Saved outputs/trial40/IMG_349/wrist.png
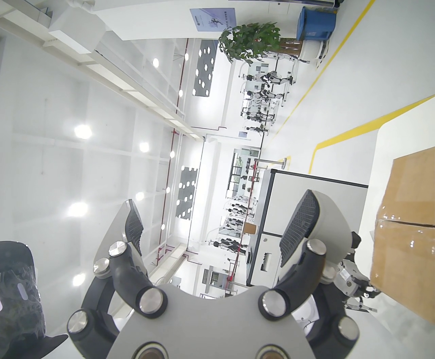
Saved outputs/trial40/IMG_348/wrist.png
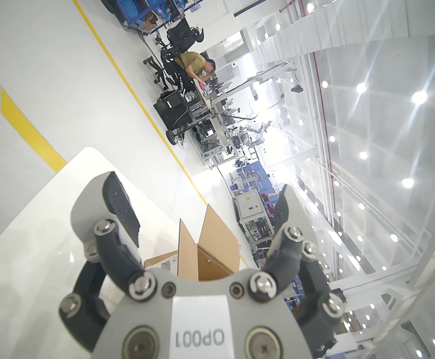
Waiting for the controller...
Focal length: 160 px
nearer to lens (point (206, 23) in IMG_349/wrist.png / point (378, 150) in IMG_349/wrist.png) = Point (378, 150) in IMG_349/wrist.png.
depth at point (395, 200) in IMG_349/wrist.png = 0.3 metres.
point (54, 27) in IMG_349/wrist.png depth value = 2.5 metres.
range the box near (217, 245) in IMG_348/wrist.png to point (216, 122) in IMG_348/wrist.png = 3.3 metres.
